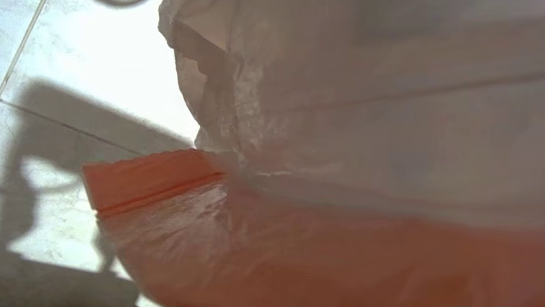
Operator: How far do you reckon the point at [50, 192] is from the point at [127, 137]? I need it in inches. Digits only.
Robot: 3.9
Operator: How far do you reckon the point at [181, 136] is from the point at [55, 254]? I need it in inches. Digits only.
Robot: 8.1
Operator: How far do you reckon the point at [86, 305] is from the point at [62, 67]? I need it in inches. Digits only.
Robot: 12.9
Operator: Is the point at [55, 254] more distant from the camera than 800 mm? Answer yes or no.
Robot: no
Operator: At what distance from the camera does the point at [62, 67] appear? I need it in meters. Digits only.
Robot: 0.340
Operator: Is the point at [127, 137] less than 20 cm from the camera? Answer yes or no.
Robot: no
